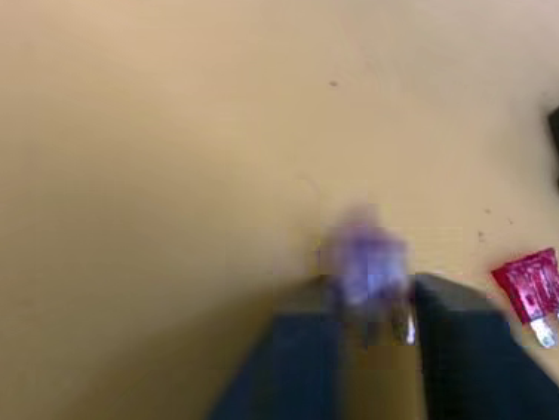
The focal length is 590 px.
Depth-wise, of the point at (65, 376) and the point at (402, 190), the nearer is the point at (65, 376).
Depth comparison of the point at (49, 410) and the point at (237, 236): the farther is the point at (237, 236).
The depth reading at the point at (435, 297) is 9 cm.
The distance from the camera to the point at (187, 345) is 9 cm.
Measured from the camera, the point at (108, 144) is 10 cm away.
